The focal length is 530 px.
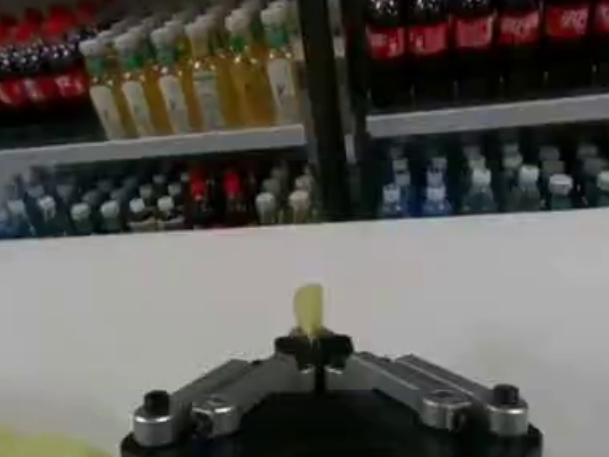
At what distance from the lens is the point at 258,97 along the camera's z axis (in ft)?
3.274

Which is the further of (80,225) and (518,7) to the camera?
(80,225)

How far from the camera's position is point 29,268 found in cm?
51.3

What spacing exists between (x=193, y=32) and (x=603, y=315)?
2.786 feet

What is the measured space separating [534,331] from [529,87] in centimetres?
68.6

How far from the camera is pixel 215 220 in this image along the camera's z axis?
1104 millimetres

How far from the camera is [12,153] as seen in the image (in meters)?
1.106

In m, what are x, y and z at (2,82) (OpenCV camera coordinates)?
(-0.615, -0.296, 1.070)

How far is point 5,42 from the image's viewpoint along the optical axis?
1057 mm

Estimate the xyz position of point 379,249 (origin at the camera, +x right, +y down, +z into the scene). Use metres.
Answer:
(0.063, 0.018, 0.451)

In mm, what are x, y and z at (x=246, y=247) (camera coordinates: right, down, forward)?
(-54, 18, 487)

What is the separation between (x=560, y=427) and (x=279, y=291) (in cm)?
21.8

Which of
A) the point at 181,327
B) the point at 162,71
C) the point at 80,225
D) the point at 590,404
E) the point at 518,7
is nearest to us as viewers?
the point at 590,404

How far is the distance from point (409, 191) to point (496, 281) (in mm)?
676

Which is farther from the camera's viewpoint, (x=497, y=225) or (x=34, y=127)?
(x=34, y=127)

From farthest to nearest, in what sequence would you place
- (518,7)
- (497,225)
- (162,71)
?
(162,71) > (518,7) > (497,225)

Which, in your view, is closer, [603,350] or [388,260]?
[603,350]

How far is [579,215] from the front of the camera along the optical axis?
45.3cm

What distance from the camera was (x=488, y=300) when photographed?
1.223ft

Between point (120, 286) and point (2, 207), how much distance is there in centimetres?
100.0

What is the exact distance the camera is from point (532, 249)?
419 mm

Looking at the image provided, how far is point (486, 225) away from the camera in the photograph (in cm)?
46.0

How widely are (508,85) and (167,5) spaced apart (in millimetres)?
785
